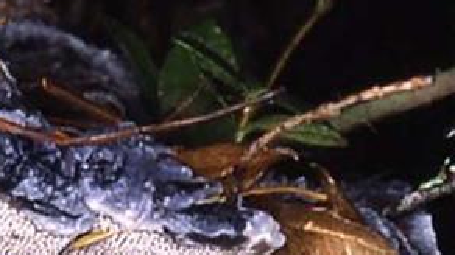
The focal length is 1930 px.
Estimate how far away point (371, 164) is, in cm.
28.5
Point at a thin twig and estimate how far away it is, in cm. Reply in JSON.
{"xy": [98, 137], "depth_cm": 22.3}
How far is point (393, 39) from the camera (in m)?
0.298
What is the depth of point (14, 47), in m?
0.271
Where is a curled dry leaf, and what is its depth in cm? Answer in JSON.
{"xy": [328, 243], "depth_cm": 23.6}
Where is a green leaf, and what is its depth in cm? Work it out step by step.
Pixel: (203, 80)
Edges: (198, 25), (208, 140)
Span in pixels = sqrt((208 - 198)^2 + (140 - 25)^2) = 115 px
True span: about 1.7 cm
Distance = focal length * true span / span in pixels = 1930 * 1.7 / 115 = 28.5 cm
